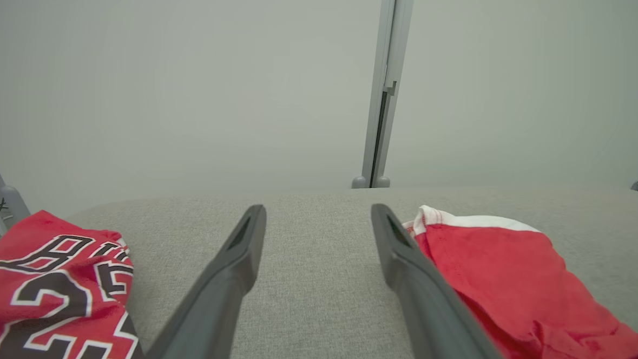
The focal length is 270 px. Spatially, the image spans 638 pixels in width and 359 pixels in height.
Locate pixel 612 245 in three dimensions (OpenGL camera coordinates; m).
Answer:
(0.375, -0.083, -0.307)

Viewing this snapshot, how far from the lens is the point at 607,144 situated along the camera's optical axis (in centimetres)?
81.6

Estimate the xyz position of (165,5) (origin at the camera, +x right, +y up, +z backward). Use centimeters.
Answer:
(-32.0, 36.4, -56.1)

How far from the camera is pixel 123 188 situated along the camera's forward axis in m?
0.724

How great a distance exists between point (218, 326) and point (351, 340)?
0.169 metres

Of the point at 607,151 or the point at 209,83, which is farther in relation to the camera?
the point at 607,151

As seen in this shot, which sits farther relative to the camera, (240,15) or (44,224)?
(240,15)

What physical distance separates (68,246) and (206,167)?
0.535 meters

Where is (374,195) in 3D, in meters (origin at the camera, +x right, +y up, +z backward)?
(0.090, -0.026, -0.423)

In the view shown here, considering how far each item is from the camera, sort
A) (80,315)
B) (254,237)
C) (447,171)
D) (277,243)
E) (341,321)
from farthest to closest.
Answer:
(447,171), (277,243), (341,321), (80,315), (254,237)

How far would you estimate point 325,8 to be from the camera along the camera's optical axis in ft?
1.956

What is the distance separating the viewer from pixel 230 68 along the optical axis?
628 millimetres

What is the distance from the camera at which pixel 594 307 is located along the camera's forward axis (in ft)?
0.581

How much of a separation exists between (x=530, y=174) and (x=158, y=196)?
1.151 m

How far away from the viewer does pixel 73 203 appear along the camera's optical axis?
0.726 m

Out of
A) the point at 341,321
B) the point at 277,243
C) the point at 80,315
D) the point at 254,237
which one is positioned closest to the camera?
the point at 254,237

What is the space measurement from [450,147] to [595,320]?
666mm

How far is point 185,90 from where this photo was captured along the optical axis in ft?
2.090

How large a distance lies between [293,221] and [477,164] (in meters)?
0.705

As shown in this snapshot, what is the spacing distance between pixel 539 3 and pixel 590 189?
468 mm

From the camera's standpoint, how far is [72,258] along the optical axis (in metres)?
0.200

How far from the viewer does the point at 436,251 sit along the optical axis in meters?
0.203
